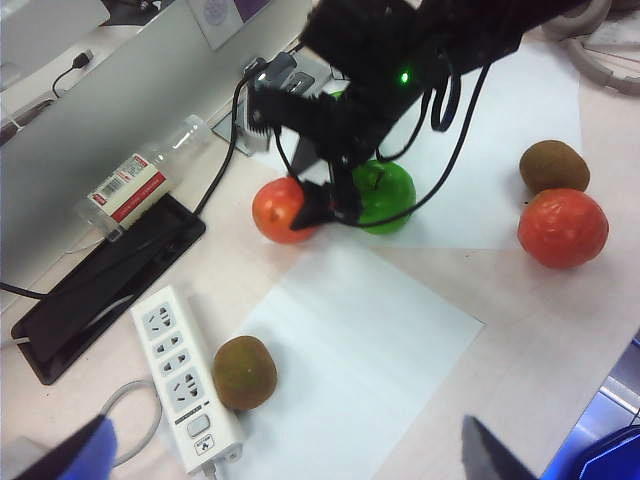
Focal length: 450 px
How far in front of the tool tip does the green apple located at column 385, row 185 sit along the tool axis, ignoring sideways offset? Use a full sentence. Ignoring sideways offset, the green apple located at column 385, row 185 is ahead of the fingertips along the gripper's axis by 38.0 centimetres.
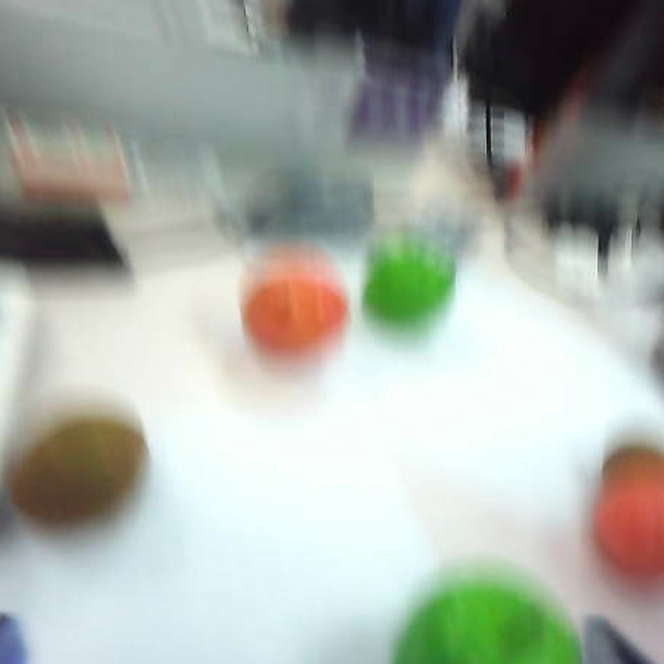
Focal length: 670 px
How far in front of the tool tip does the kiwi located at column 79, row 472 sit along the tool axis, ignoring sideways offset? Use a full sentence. Ignoring sideways offset, the kiwi located at column 79, row 472 is ahead of the fingertips along the gripper's axis by 17.8 centimetres.
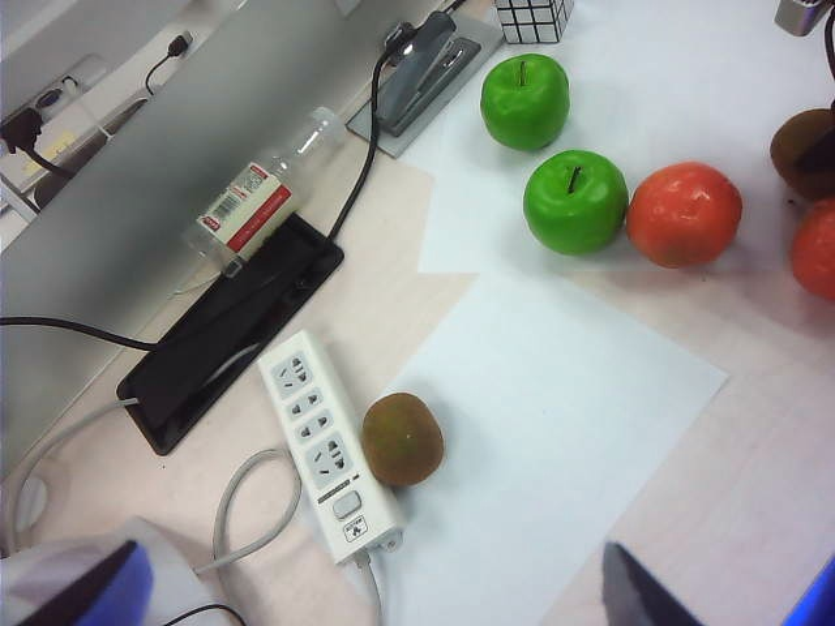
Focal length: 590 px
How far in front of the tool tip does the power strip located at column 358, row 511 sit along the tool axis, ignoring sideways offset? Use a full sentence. Ignoring sideways offset, the power strip located at column 358, row 511 is ahead of the fingertips along the gripper's axis by 25.2 centimetres.
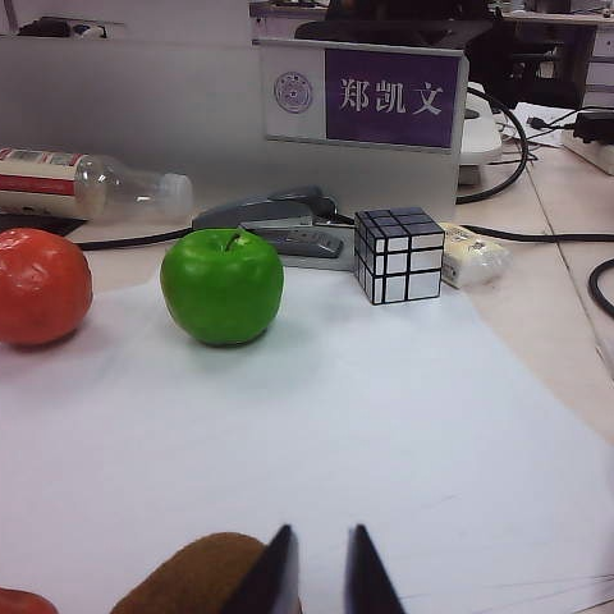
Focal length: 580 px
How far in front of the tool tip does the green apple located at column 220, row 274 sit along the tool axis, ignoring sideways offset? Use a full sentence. Ignoring sideways offset, the green apple located at column 220, row 274 is ahead of the fingertips along the gripper's axis by 26.0 centimetres.
